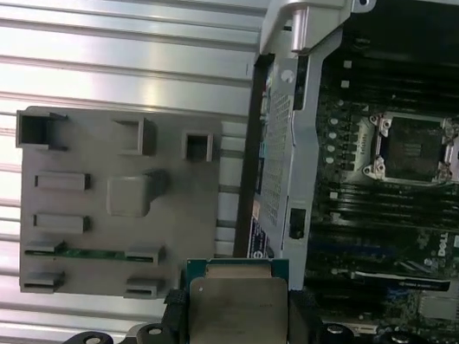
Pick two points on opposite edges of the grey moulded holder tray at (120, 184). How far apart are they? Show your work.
Actual size ≈ 21.6 cm
Opposite edges: (21, 199), (217, 208)
Apparent size = sqrt((217 - 21)^2 + (208 - 199)^2) = 196 px
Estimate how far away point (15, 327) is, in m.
0.39
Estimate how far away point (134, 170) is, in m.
0.38
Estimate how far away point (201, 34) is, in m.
0.38
